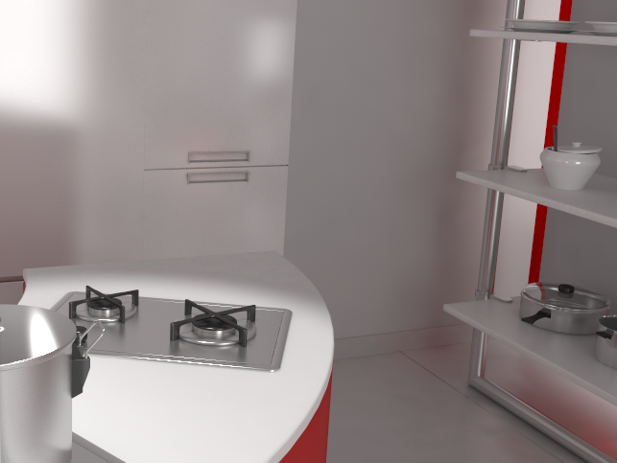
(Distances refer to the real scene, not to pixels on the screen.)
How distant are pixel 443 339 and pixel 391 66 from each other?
1.29m

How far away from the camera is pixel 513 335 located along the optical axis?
9.81 ft

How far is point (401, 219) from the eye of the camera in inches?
147

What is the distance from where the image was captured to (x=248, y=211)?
11.1 ft

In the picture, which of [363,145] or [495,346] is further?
[495,346]

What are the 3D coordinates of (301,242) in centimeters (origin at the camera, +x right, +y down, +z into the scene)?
(-3, 4, 353)

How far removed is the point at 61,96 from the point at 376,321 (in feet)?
5.57

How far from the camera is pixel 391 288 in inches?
150

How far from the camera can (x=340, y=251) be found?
11.9 feet

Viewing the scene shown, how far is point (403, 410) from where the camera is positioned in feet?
10.8

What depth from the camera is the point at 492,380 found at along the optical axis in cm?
364

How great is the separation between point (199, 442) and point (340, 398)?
2.26 meters

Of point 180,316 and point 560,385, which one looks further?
point 560,385

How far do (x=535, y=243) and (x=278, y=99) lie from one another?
4.97 feet

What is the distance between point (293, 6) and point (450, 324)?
1656mm

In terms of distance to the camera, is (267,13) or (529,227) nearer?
(267,13)

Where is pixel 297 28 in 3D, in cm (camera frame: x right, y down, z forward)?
(-4, -79, 329)

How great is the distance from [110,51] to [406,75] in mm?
1256

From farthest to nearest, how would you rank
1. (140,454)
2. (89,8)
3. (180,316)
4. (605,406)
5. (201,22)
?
(605,406)
(201,22)
(89,8)
(180,316)
(140,454)

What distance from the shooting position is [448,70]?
3.65 metres

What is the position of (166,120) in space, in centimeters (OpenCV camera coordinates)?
(-53, -42, 314)

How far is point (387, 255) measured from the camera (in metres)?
3.74

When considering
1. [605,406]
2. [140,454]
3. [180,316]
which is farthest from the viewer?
[605,406]
